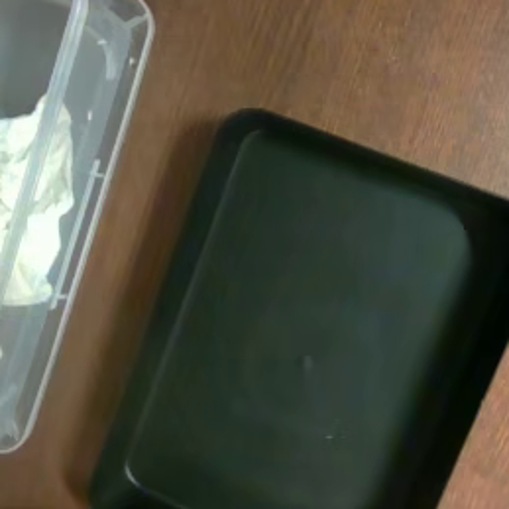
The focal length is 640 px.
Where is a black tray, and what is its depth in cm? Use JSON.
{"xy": [356, 264], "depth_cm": 38.4}
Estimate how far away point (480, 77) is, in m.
0.37
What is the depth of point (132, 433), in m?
0.42
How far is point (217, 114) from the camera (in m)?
0.40
